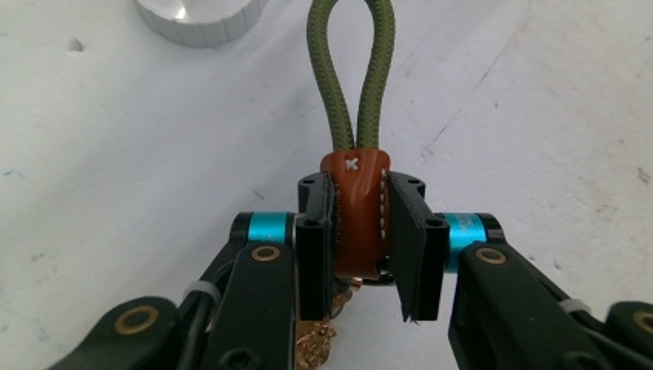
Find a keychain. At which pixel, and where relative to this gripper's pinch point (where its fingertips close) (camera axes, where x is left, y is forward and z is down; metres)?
(354, 208), offset (0.002, -0.023, -0.001)

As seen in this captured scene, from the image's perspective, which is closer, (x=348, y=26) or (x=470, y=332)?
(x=470, y=332)

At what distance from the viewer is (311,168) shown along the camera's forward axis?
15.1 centimetres

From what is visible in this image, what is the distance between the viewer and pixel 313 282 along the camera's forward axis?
0.253 ft

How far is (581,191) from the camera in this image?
17.0 cm

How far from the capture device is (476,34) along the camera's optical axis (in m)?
0.176

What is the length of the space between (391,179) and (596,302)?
5.75 inches

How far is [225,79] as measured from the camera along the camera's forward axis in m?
0.153

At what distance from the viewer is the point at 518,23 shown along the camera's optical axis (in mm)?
182

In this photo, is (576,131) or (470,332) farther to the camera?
(576,131)

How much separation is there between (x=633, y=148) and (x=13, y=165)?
296 millimetres

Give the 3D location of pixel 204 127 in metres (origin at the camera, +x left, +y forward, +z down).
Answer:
(0.054, 0.148, -0.026)

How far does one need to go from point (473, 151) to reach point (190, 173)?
13.3 cm

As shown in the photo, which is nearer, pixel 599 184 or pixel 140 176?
pixel 140 176

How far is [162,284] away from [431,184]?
125mm

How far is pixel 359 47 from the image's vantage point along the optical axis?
0.541 feet

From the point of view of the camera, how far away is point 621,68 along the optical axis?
187 mm

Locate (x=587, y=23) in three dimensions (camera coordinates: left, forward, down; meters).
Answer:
(-0.148, 0.189, -0.092)
